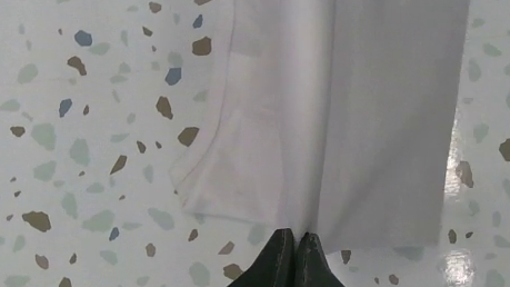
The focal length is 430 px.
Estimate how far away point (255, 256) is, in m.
0.328
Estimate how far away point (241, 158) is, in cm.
33.3
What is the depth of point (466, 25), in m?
0.329
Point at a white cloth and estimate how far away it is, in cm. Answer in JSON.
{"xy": [359, 49], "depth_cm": 31.0}
